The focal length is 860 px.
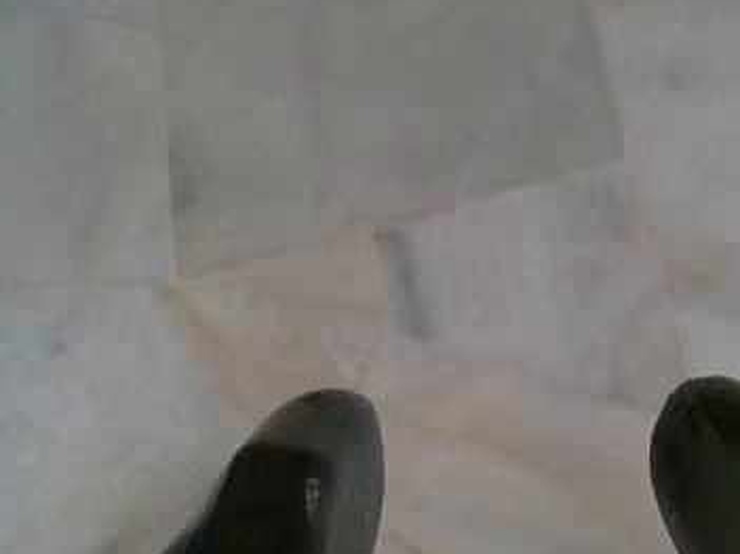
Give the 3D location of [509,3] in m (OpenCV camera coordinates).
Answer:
(0.115, -0.221, 0.709)

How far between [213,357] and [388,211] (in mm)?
196

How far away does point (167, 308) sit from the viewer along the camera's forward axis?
2.527 feet

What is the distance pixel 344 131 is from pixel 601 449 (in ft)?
1.10

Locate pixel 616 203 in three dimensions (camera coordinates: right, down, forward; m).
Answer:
(0.195, -0.058, 0.668)

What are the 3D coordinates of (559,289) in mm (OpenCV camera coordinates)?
(152, 10, 672)

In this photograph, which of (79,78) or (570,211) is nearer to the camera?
(570,211)

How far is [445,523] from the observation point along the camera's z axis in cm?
67.4

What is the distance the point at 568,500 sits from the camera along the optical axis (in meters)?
0.65

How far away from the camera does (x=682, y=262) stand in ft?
2.13

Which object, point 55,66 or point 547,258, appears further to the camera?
point 55,66

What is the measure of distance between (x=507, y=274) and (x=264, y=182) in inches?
8.82

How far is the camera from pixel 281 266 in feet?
2.42

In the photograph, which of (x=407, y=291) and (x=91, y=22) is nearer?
(x=407, y=291)

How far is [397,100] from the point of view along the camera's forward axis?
0.73 meters

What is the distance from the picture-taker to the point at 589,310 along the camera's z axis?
0.66 m

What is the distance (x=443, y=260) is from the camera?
2.295 feet

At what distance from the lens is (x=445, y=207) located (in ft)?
2.31

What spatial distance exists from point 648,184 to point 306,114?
11.43 inches

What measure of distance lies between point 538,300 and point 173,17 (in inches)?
16.67

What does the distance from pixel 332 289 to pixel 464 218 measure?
125 mm
